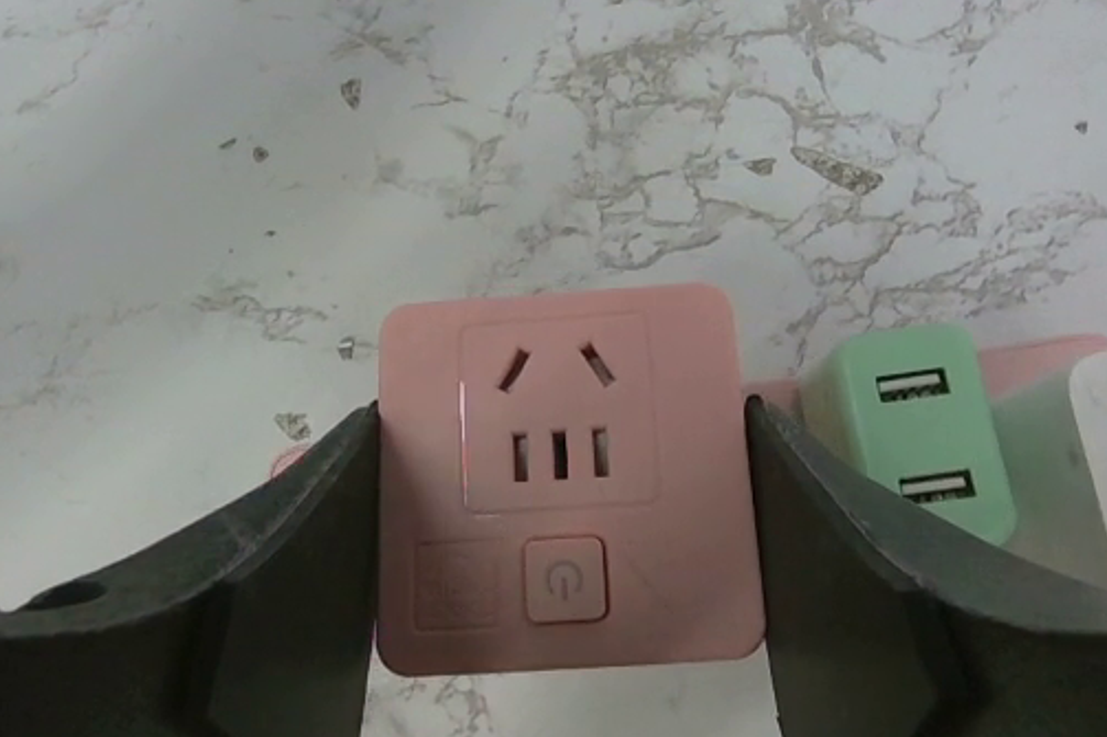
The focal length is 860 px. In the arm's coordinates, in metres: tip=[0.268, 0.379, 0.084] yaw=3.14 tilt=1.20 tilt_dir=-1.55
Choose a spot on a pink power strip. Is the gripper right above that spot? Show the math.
Pink power strip: at (568, 526)
Going straight down, the gripper lands at: (570, 427)
Gap right in the picture ≈ 0.001 m
Gap up in the picture ≈ -0.018 m
Picture right, in the arm's axes = (cos(yaw), sin(yaw)) = (cos(3.14), sin(3.14)) = (-1.000, 0.002)
Picture up, in the arm's axes = (-sin(yaw), cos(yaw)) = (-0.002, -1.000)
Move = gap right × picture right + gap up × picture up = 0.001 × (-1.000, 0.002) + (-0.018) × (-0.002, -1.000) = (-0.001, 0.018) m
New position = tip + move = (0.268, 0.379) + (-0.001, 0.018) = (0.267, 0.397) m
Length of the move = √((-0.001)² + 0.018²) = 0.018 m
Lined up (within 0.02 m)? 0.018 < 0.02, so yes
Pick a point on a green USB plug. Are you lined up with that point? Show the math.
Green USB plug: at (896, 403)
Going straight down, the gripper lands at: (570, 427)
Gap right in the picture ≈ 0.058 m
Gap up in the picture ≈ 0.004 m
Picture right, in the arm's axes = (cos(yaw), sin(yaw)) = (cos(3.14), sin(3.14)) = (-1.000, 0.002)
Picture up, in the arm's axes = (-sin(yaw), cos(yaw)) = (-0.002, -1.000)
Move = gap right × picture right + gap up × picture up = 0.058 × (-1.000, 0.002) + 0.004 × (-0.002, -1.000) = (-0.058, -0.004) m
New position = tip + move = (0.268, 0.379) + (-0.058, -0.004) = (0.210, 0.375) m
Length of the move = √((-0.058)² + (-0.004)²) = 0.058 m
Lined up (within 0.02 m)? 0.058 ≥ 0.02, so no
